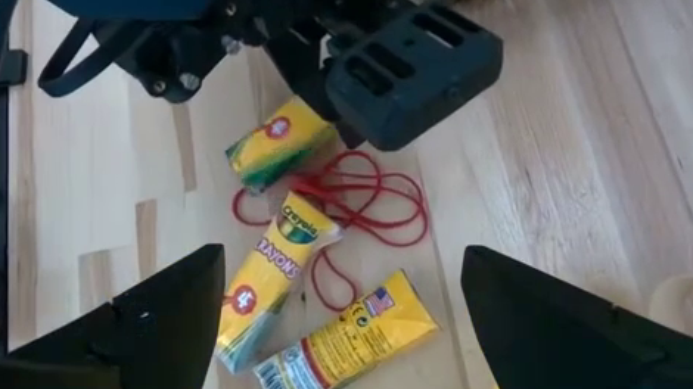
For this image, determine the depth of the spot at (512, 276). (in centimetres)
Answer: The camera is separated from the spot at (512, 276) by 9.1 centimetres.
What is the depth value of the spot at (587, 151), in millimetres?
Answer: Relative to the camera, the spot at (587, 151) sits at a depth of 261 millimetres.
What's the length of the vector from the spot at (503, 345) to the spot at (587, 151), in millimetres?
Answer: Straight-line distance, the spot at (503, 345) to the spot at (587, 151): 201 millimetres.
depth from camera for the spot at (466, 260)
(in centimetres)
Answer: The depth of the spot at (466, 260) is 10.8 centimetres.
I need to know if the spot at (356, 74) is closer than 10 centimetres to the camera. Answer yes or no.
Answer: No.
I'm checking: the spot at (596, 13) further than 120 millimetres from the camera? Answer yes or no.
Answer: Yes.
